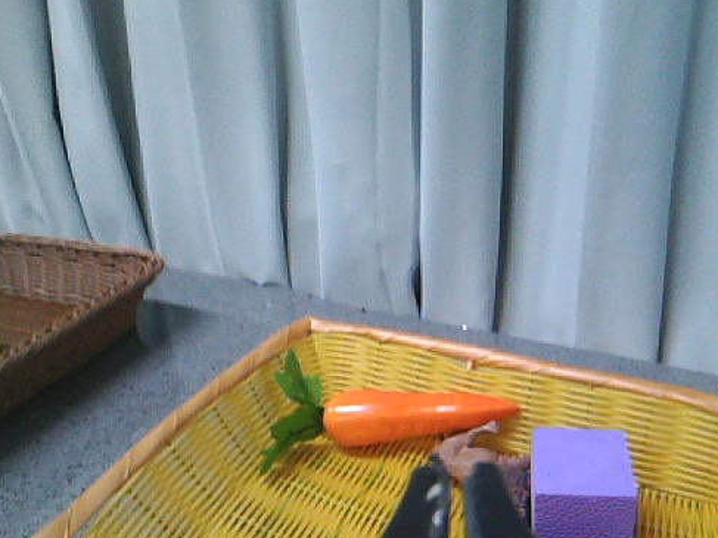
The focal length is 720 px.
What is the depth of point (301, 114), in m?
0.725
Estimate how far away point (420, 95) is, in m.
0.643
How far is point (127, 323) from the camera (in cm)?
68.2
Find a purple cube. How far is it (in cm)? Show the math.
Pixel: (583, 473)
Opposite edges: (531, 495), (637, 495)
Apparent size = 637 - 531 = 106 px
True size ≈ 6.0 cm
Distance = focal length · true size / apparent size = 720 · 6.0 / 106 = 40.8 cm
